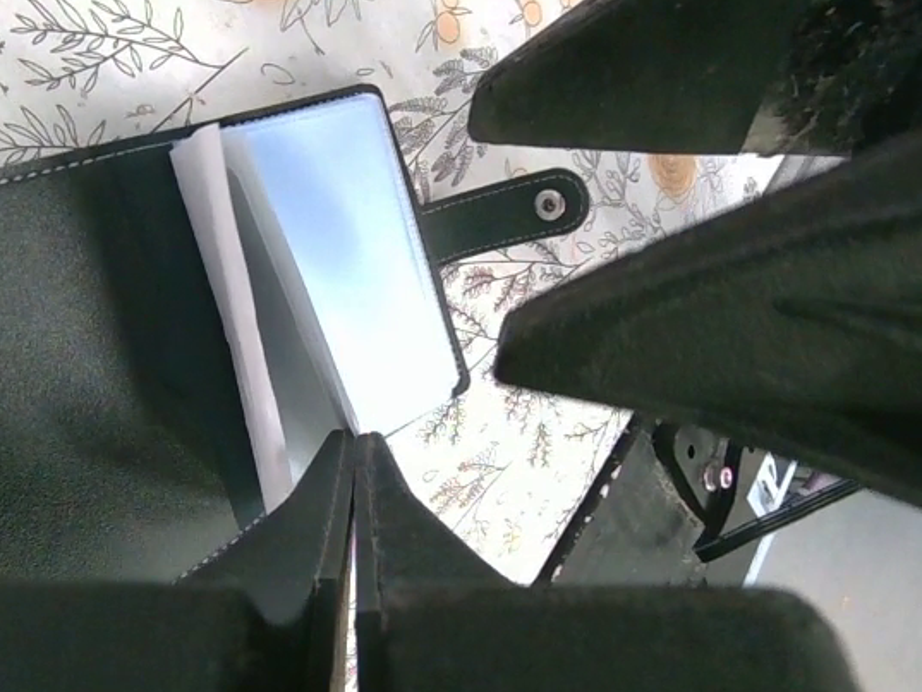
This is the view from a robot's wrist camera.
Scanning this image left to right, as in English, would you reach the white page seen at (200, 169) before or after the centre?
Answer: Before.
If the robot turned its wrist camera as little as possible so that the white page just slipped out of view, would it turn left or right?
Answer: Right.
